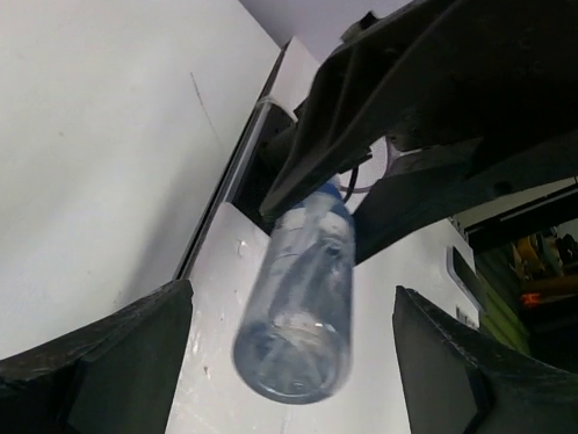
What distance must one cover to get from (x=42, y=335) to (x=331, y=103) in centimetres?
24.0

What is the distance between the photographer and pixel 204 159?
0.485 m

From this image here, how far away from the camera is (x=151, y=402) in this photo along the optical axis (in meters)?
0.112

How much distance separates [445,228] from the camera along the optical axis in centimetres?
94.5

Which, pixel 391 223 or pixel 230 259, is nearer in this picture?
pixel 391 223

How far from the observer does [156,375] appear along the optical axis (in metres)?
0.116

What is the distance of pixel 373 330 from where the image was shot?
0.594 metres

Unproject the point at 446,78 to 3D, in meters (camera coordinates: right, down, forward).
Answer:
(0.053, -0.047, 0.154)

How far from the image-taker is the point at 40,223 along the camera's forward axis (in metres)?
0.328

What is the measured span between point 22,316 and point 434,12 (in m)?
0.293

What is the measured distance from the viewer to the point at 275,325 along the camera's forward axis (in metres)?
0.112

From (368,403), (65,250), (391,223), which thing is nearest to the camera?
(391,223)

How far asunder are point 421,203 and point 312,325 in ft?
0.288

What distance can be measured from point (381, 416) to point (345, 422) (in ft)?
0.245

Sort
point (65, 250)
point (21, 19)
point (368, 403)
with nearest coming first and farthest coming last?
point (65, 250) → point (21, 19) → point (368, 403)

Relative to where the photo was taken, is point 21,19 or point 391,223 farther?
point 21,19

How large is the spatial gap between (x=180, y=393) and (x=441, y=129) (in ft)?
0.902

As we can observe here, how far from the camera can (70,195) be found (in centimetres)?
35.4

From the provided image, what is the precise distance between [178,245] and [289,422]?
0.197 meters

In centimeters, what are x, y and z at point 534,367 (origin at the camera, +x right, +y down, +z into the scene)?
(4.4, 2.7, 7.7)

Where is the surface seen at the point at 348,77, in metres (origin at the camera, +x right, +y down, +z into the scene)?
(0.024, -0.056, 0.186)

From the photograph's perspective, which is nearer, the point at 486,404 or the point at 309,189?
the point at 486,404

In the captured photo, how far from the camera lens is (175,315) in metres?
0.133
